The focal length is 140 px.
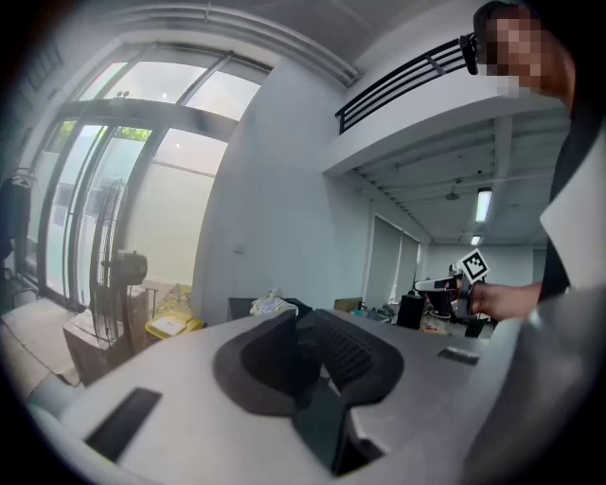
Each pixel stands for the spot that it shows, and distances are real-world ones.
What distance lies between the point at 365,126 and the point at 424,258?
5.451 m

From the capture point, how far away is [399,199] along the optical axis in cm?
258.3

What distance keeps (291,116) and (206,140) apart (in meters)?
1.111

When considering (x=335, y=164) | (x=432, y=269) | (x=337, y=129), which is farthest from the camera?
(x=432, y=269)

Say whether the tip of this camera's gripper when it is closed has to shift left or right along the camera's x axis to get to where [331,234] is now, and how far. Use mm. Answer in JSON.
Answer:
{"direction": "right", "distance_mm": 365}

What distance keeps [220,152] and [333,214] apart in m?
1.640

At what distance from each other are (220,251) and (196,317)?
65.6 cm

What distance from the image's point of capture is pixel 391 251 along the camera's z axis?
10.553 ft

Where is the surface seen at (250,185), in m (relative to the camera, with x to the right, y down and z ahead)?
(-0.526, -0.563, 1.313)

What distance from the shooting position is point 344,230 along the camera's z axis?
1.990 metres

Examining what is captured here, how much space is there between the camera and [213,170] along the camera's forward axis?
4.539 ft

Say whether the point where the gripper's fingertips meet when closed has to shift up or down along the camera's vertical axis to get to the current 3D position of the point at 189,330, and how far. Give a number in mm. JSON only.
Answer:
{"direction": "down", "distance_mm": 622}

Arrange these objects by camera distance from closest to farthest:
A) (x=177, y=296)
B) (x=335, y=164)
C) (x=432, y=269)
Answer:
(x=177, y=296) < (x=335, y=164) < (x=432, y=269)

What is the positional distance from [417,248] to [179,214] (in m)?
6.337

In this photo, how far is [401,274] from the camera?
3.706 metres

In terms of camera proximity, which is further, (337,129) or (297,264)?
(337,129)

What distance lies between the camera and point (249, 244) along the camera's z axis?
4.318ft

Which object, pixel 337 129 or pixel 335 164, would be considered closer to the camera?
pixel 335 164

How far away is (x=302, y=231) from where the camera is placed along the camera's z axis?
5.314 feet

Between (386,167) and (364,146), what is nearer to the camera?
(364,146)

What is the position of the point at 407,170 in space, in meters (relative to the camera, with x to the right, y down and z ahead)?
(1.514, -1.035, 1.684)

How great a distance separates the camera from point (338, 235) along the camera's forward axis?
6.317ft

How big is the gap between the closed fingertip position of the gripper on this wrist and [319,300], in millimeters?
1797

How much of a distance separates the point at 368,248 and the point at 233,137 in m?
2.472

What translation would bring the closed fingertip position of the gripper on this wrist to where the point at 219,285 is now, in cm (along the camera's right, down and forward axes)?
(-77.4, 34.4, 104.8)

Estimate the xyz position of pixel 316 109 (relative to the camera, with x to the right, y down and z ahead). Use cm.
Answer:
(20.6, -208.3, 176.0)

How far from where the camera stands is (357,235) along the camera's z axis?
7.086 ft
